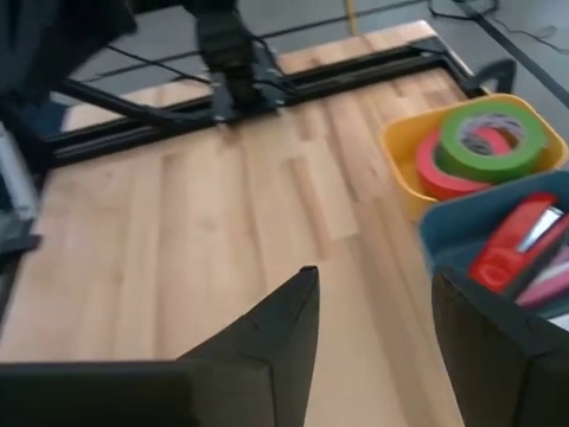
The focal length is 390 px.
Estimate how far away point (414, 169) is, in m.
0.538
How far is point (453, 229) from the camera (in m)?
0.449
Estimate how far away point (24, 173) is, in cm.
60.2
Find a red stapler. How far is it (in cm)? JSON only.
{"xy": [534, 233], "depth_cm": 39.7}
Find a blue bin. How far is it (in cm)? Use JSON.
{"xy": [460, 221], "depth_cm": 44.4}
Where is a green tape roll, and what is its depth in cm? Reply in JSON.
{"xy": [497, 114], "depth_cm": 49.6}
